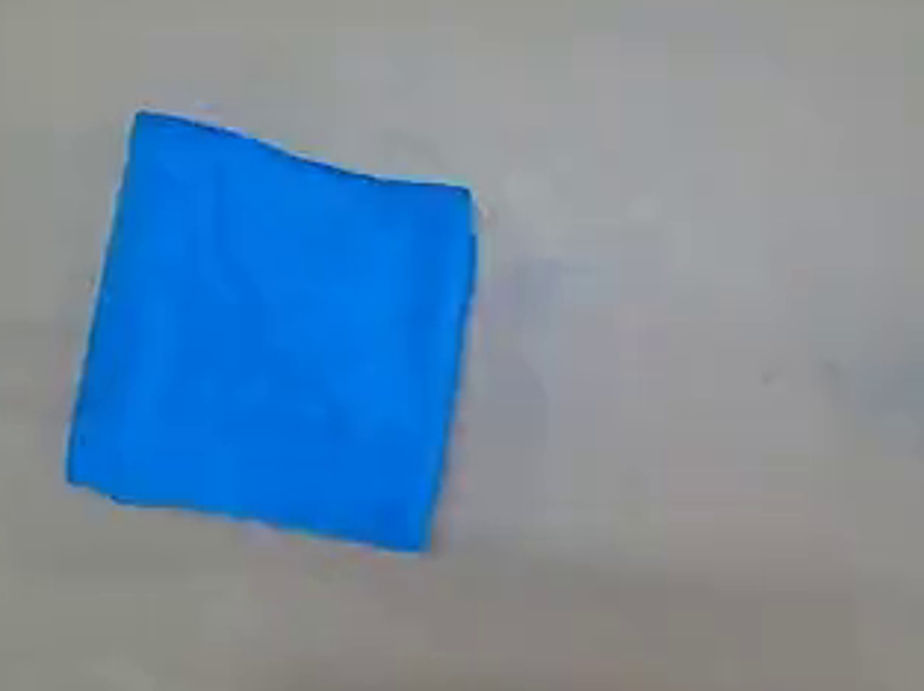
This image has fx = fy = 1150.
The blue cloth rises 3 centimetres from the work surface.
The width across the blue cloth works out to 18 centimetres.
